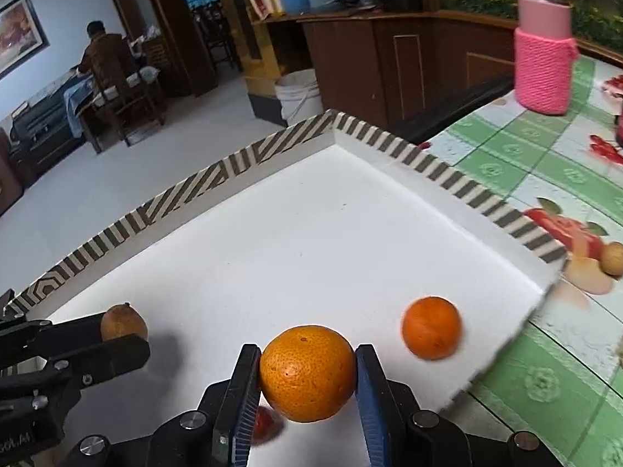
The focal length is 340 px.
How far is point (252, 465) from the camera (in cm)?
14.3
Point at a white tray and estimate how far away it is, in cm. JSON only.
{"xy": [330, 222], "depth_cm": 23.6}
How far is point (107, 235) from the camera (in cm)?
22.2
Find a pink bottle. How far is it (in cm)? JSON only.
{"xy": [545, 47], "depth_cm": 24.1}
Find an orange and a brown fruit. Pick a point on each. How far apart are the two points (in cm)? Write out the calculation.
Orange: pixel (309, 366), depth: about 10.5 cm
Brown fruit: pixel (122, 321), depth: about 15.9 cm
Gap across the image: about 9.6 cm
Depth gap = 15.9 - 10.5 = 5.4 cm
Total distance = sqrt(gap across the image^2 + depth gap^2) = sqrt(9.6^2 + 5.4^2) = 11.0 cm
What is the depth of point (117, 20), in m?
3.160
